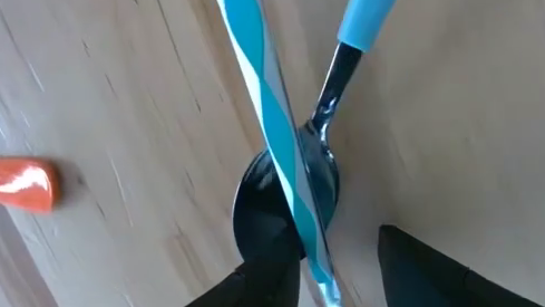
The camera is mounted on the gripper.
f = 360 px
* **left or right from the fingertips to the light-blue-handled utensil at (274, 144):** left
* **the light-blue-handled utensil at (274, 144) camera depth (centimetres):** 8.2
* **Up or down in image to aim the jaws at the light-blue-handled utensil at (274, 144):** up
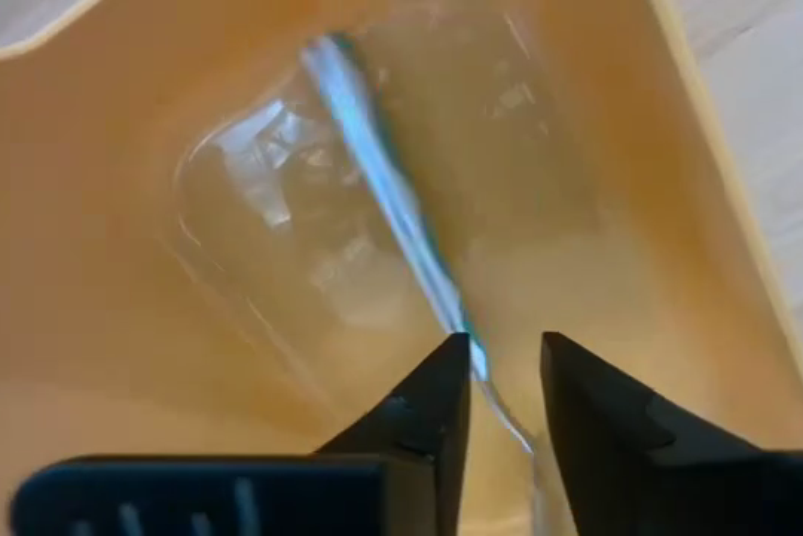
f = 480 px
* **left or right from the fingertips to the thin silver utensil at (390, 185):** left
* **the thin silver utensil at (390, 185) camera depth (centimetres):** 12.9
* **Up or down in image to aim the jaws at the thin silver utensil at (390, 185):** up
